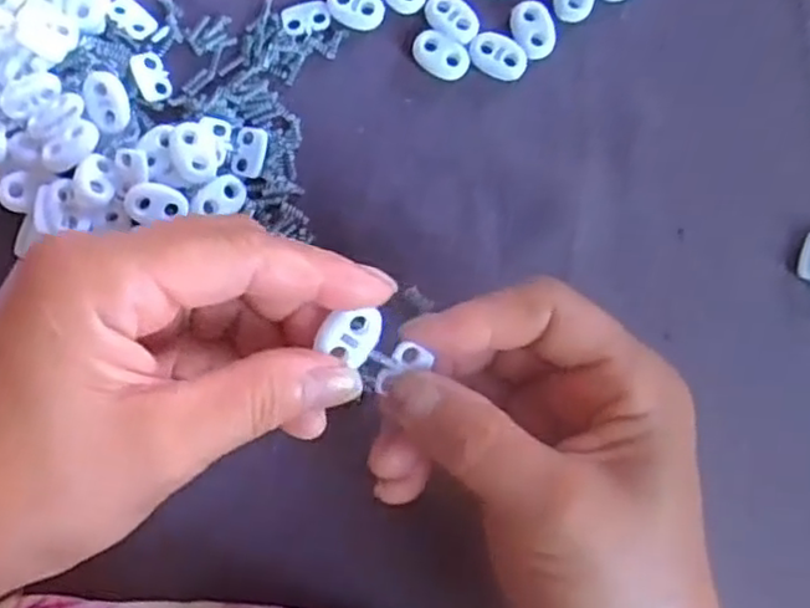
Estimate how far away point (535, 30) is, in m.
0.305
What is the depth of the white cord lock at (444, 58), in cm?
30.6
